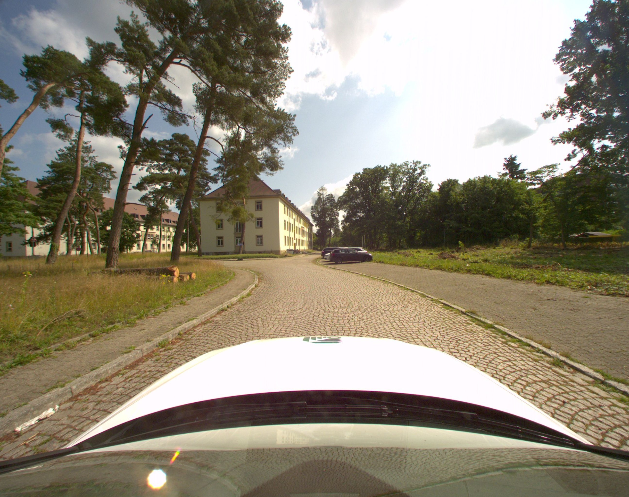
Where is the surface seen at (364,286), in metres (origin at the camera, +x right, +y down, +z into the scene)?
(1.76, 1.49, 9.04)

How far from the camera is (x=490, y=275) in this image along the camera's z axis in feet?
36.0

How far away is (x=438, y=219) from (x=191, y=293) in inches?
2899

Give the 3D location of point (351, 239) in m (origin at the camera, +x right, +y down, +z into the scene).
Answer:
(9.40, -2.22, 68.17)

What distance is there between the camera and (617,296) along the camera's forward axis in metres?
6.18

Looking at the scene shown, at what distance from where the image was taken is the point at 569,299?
6208 mm

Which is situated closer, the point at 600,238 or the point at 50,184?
the point at 600,238

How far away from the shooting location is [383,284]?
31.8ft

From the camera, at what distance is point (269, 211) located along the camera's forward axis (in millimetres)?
47768

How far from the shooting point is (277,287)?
30.7ft

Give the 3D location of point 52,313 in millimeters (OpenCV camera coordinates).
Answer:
(-5110, 1252, 4506)

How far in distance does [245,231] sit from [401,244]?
4497 cm

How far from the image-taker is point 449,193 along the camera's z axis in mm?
62589

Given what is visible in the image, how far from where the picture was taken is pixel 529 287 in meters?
7.87

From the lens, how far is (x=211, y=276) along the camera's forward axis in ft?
35.2

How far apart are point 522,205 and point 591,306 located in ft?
196

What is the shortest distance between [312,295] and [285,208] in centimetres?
4846

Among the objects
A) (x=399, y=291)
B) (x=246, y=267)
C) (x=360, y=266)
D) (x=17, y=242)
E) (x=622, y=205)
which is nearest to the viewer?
(x=399, y=291)

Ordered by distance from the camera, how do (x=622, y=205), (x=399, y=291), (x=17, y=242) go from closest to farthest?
1. (x=399, y=291)
2. (x=622, y=205)
3. (x=17, y=242)

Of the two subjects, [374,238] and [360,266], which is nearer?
[360,266]

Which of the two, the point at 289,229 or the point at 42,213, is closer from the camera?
the point at 42,213

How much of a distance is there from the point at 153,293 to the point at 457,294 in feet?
29.7

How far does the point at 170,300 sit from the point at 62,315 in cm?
212
